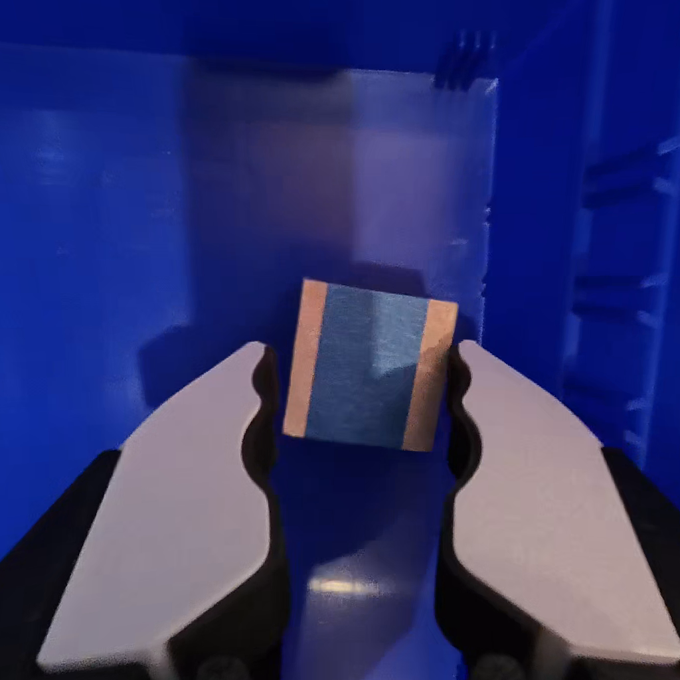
Input: From this vantage point, how far off is the wooden cube located at (368, 365)? Give it in meters.
Output: 0.130
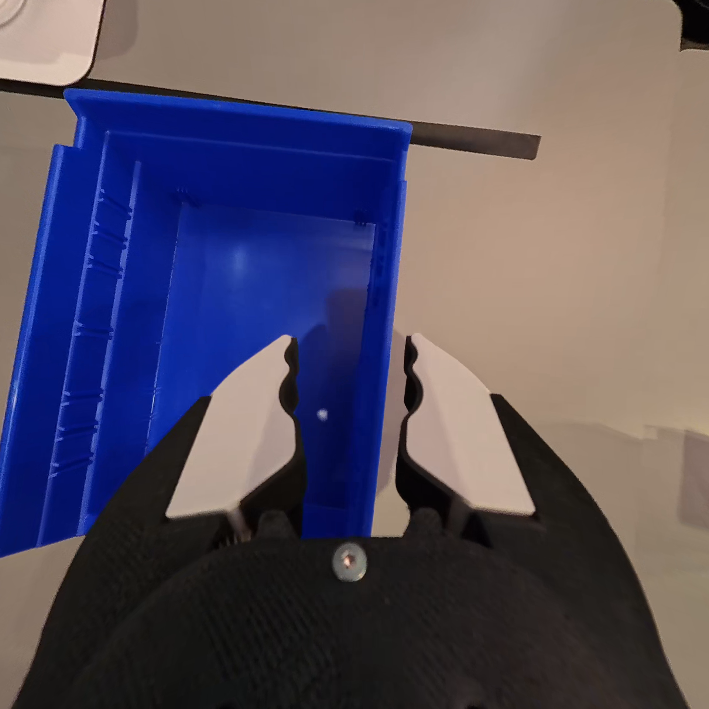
Input: From this vantage point, how far off is the grey table located at (537, 268)? Give it in meters.
Output: 0.275
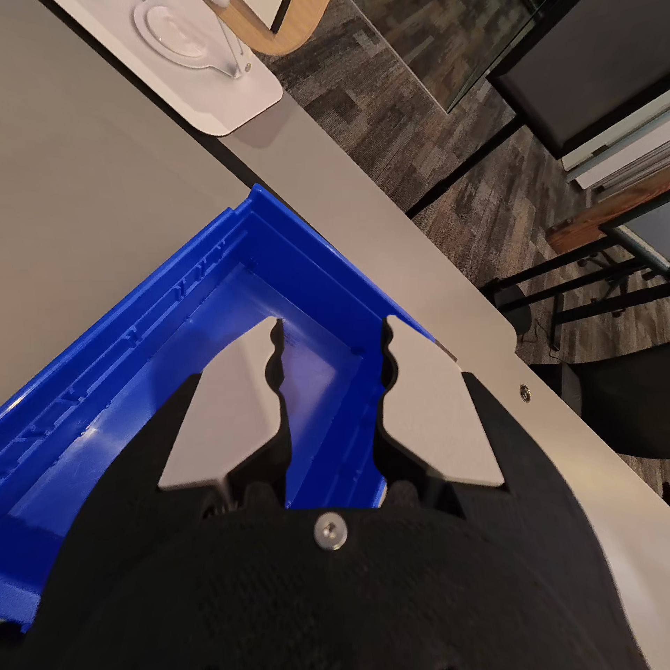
Input: From this vantage point, how far off is the white tray located at (203, 61)? Give it in meters.
Output: 0.340
